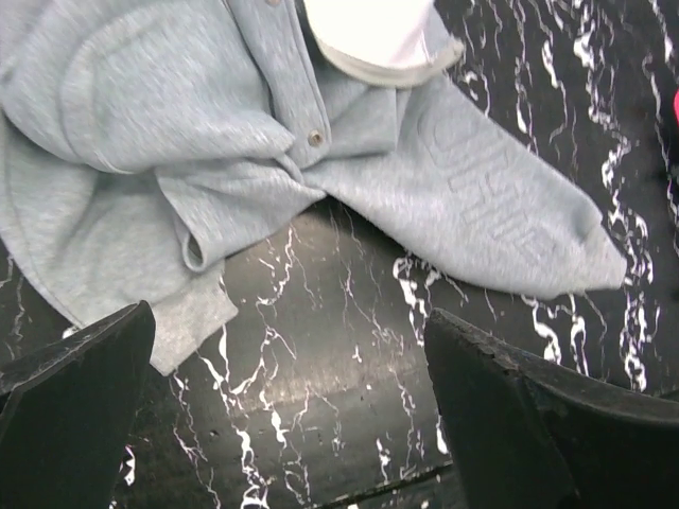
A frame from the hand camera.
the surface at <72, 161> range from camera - 0.342 meters
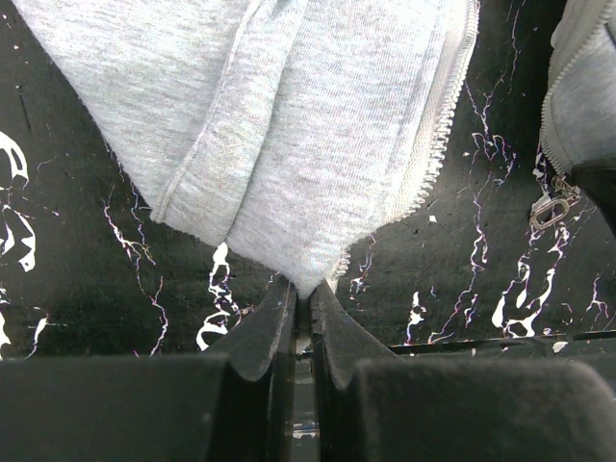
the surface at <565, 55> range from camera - 0.216 meters
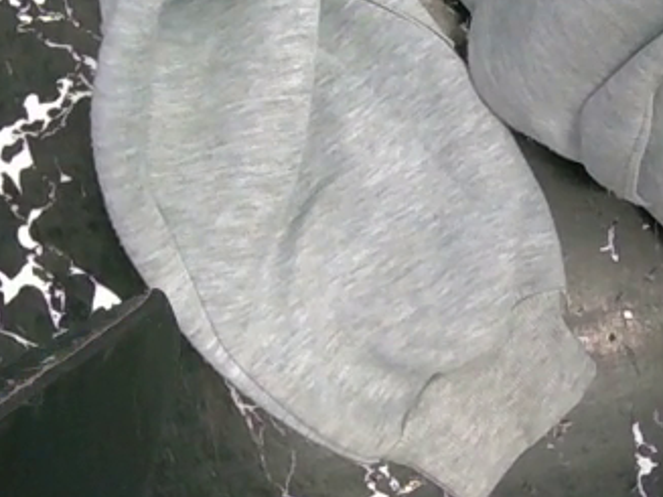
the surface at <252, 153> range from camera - 0.346 meters
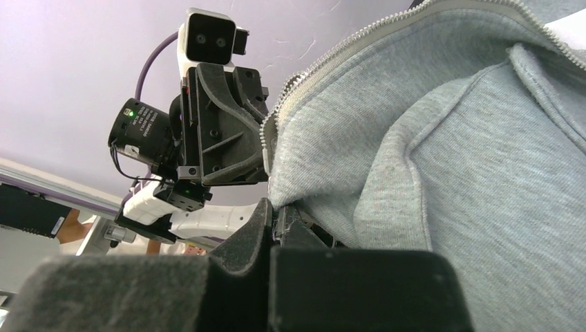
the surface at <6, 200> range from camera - 0.724 meters
